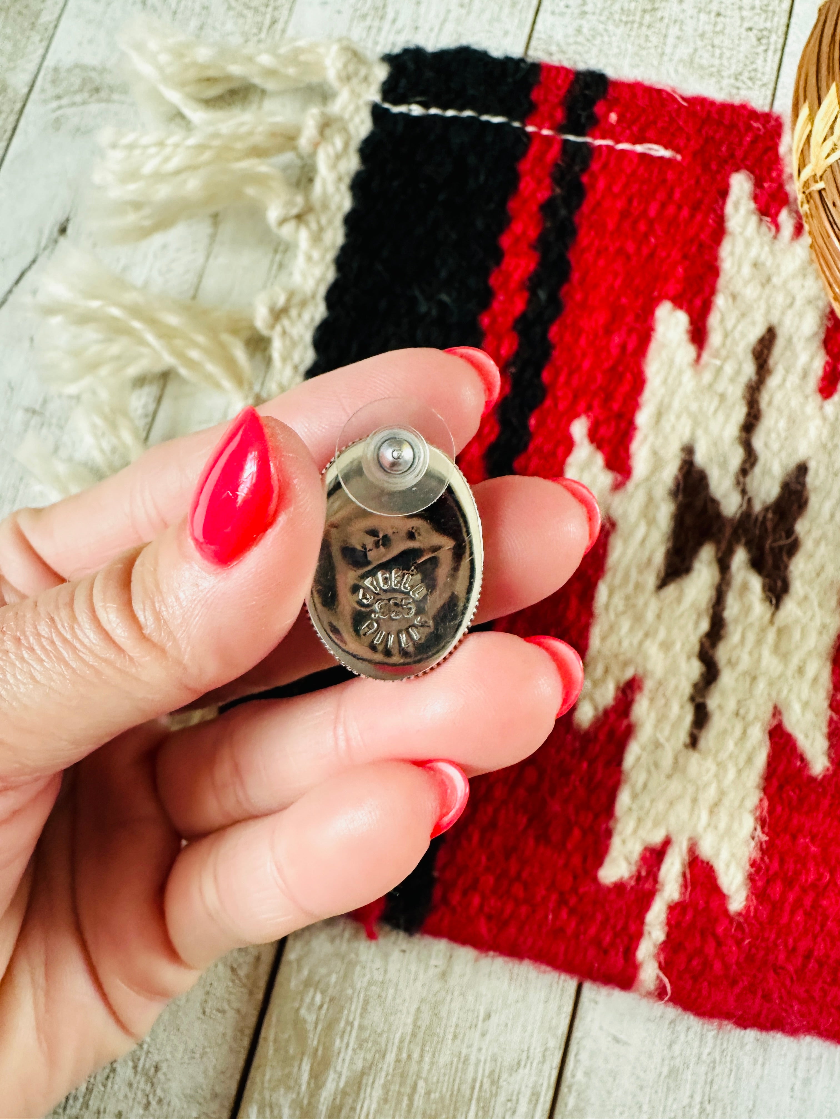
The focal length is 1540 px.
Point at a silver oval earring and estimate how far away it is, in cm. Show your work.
Pixel: (397, 544)
Edge pixels: (392, 678), (401, 398)
Span in pixels = √((401 − 392)² + (678 − 398)²) = 280 px
Physical span ≈ 2.9 cm
Distance = focal length × physical span / span in pixels = 1540 × 2.9 / 280 = 15.9 cm
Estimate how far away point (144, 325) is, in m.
0.19
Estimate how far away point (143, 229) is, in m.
0.20
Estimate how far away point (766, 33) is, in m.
0.21
